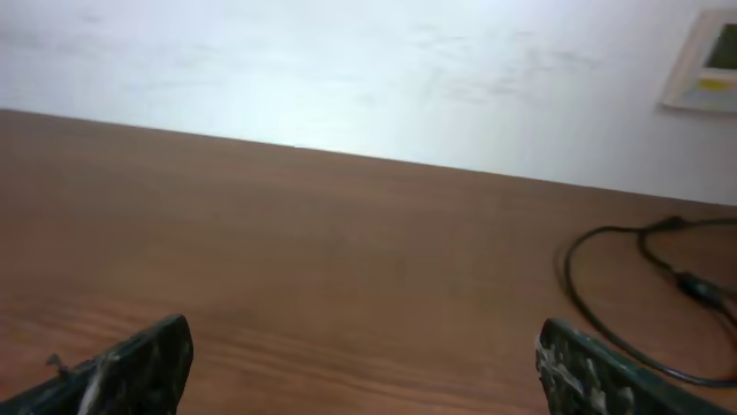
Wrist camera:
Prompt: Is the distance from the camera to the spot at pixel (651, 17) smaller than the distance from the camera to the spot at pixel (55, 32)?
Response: Yes.

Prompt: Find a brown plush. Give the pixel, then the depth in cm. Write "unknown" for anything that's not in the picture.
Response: unknown

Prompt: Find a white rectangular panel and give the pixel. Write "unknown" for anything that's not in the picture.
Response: (705, 65)

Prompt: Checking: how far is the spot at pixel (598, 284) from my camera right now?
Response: About 38.9 cm.

